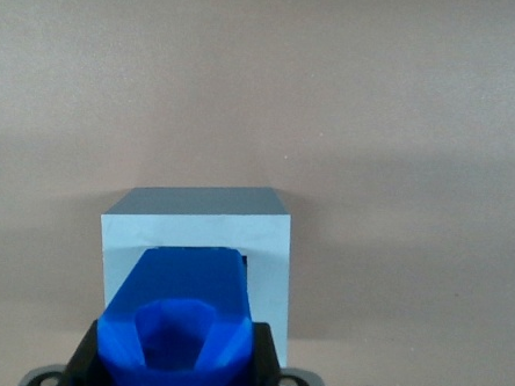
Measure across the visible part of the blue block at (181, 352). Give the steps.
Physical size ≈ 4.3 cm
Edge pixels: (99, 352), (251, 352)
Apparent size = 251 - 99 = 152 px
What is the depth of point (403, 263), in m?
0.295
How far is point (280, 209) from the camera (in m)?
0.225
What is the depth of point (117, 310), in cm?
13.5
